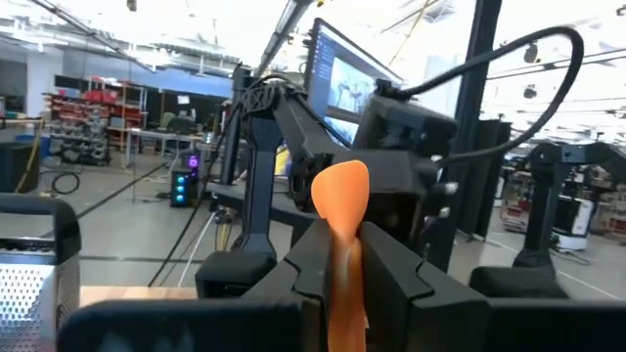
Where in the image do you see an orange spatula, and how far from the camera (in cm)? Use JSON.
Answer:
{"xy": [340, 192], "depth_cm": 10.4}

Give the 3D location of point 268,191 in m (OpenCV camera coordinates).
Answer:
(-0.077, 0.020, 0.515)

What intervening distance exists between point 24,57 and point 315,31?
225.81 inches

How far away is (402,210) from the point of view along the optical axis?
165 millimetres

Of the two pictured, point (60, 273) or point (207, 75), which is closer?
point (60, 273)

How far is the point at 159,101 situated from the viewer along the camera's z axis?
4805mm

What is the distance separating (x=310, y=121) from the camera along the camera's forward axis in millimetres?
383

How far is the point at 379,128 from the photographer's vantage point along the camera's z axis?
0.728 feet

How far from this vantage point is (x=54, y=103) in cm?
456.1

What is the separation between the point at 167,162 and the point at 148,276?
9.915ft

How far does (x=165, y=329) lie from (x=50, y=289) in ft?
1.52

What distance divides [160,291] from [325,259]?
0.67m

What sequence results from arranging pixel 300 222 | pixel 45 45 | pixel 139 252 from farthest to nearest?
pixel 45 45
pixel 139 252
pixel 300 222

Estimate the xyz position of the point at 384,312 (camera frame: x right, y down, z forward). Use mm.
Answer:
(17, 33, 77)

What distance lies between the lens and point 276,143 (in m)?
0.51

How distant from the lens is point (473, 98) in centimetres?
47.3

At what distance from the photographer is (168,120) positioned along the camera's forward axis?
4822 mm

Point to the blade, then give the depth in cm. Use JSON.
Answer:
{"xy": [342, 266], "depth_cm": 9.4}

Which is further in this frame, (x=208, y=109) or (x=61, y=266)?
(x=208, y=109)
